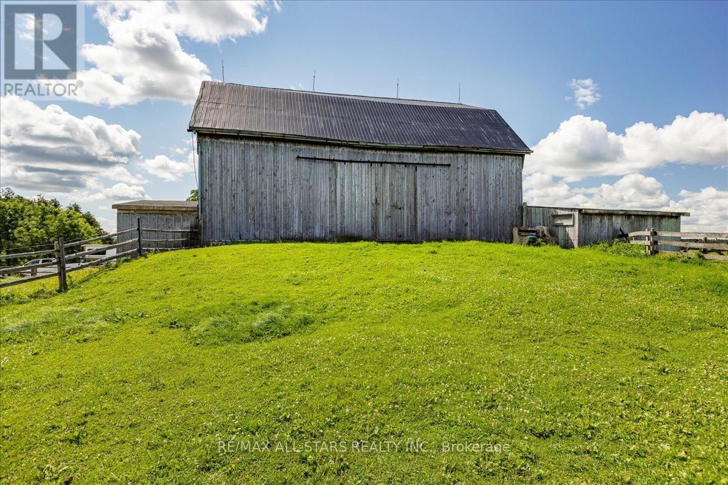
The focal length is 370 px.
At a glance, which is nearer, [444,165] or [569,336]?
[569,336]

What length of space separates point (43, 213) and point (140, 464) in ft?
212

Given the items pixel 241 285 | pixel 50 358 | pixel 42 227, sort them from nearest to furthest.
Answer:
pixel 50 358 < pixel 241 285 < pixel 42 227

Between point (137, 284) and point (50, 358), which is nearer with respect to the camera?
point (50, 358)

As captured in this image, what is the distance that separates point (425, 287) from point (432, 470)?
640 centimetres

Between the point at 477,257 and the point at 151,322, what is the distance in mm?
11406

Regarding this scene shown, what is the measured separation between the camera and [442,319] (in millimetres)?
8695

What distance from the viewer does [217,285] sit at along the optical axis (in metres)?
11.4

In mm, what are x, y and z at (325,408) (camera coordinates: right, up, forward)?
(-591, -2543, 5633)

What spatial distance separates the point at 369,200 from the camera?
2052 cm

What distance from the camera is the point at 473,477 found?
4531 millimetres

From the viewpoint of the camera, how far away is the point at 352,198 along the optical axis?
20266 millimetres

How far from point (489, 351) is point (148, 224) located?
62.6ft

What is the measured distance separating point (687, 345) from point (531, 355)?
11.6 ft

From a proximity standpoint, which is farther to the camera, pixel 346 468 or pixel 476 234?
pixel 476 234

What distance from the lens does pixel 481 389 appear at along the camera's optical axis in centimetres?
607

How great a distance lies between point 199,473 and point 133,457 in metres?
0.99

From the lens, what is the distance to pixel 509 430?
5207 mm

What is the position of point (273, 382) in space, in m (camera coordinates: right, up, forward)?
(-1.54, -2.39, 6.27)

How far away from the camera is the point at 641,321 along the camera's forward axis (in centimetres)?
872

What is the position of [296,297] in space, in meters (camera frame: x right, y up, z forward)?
(-1.86, -1.52, 10.19)

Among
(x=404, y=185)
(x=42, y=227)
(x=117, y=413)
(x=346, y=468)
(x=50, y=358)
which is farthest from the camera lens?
(x=42, y=227)

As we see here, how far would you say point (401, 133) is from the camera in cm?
2188
